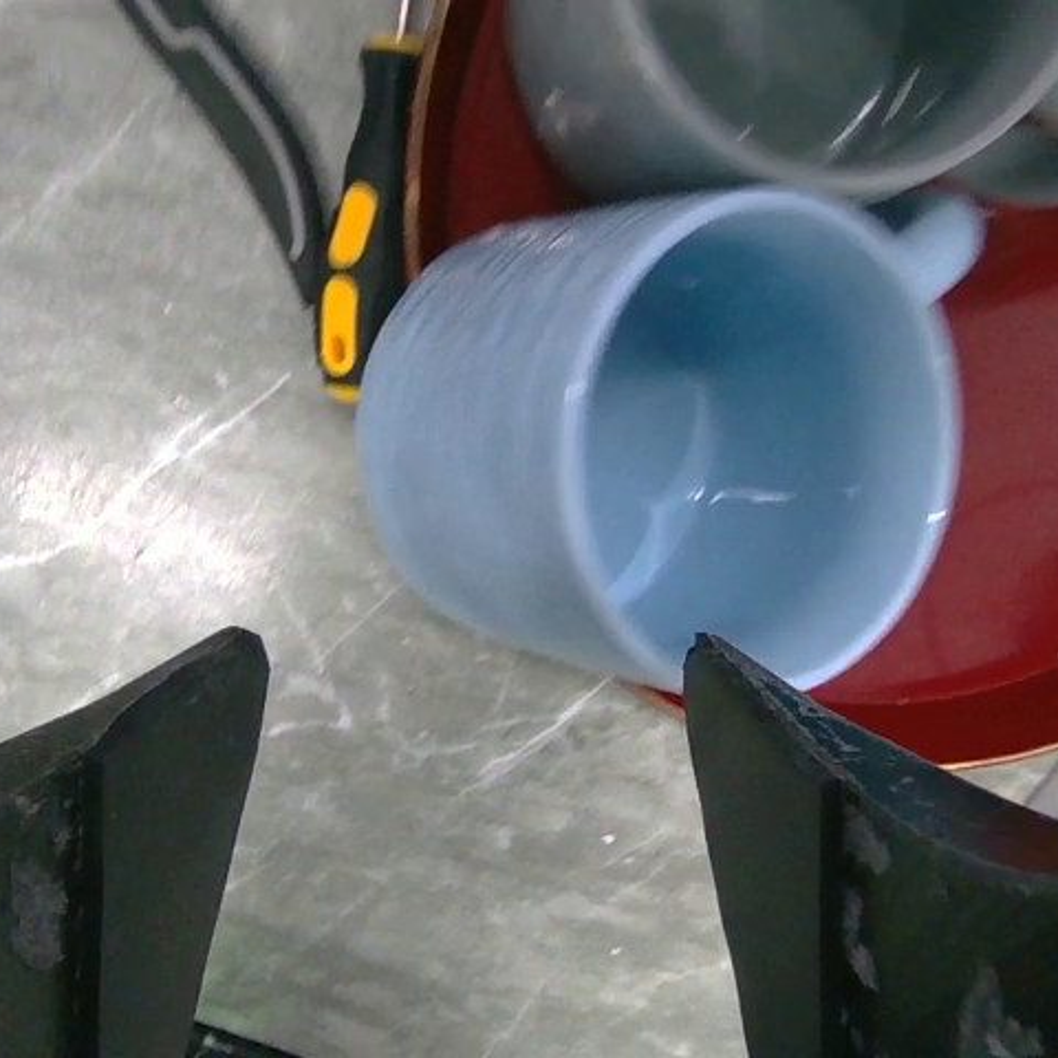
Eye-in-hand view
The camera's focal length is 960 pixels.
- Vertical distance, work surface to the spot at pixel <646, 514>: 0.02 metres.
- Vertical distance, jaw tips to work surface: 0.12 metres.
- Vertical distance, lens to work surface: 0.26 metres.
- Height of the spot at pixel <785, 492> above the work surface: 0.05 metres.
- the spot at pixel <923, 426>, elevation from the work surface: 0.08 metres.
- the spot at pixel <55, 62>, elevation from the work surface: 0.00 metres.
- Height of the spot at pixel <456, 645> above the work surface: 0.00 metres.
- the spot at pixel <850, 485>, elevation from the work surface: 0.07 metres.
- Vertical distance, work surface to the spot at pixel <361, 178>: 0.02 metres.
